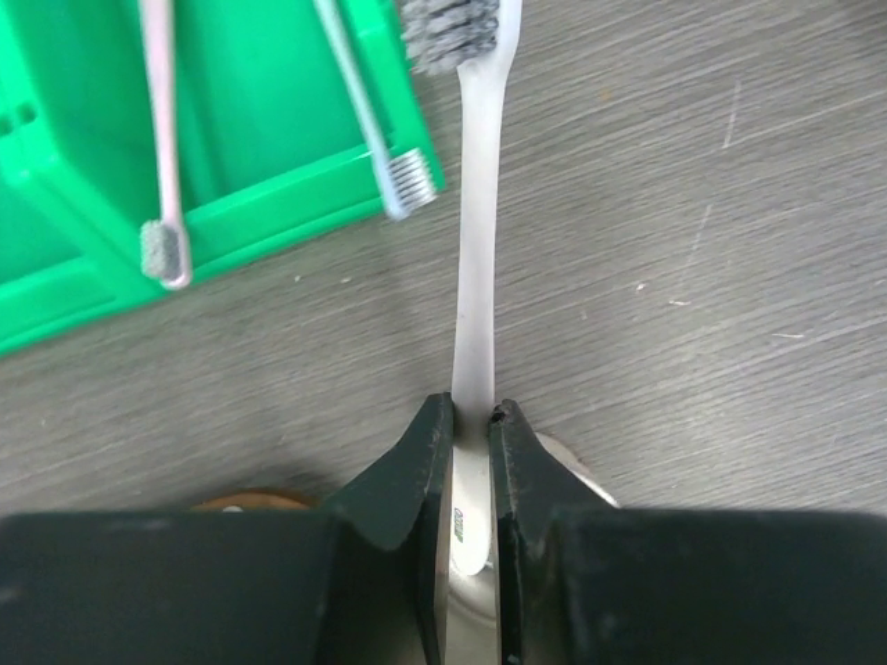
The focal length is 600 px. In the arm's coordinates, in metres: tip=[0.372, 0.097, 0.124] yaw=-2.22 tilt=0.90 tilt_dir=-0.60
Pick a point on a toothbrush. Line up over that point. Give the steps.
Toothbrush: at (458, 31)
Going straight down, the gripper lands at: (492, 388)
Error right in the picture ≈ 0.003 m
Error up in the picture ≈ 0.071 m
Picture right, in the arm's axes = (cos(yaw), sin(yaw)) = (cos(-2.22), sin(-2.22)) = (-0.605, -0.797)
Picture up, in the arm's axes = (-sin(yaw), cos(yaw)) = (0.797, -0.605)
Move = error right × picture right + error up × picture up = 0.003 × (-0.605, -0.797) + 0.071 × (0.797, -0.605) = (0.055, -0.045) m
New position = tip + move = (0.372, 0.097) + (0.055, -0.045) = (0.427, 0.052) m
Distance to move = √(0.055² + (-0.045)²) = 0.071 m
Already lined up (within 0.02 m)? 0.071 ≥ 0.02, so no
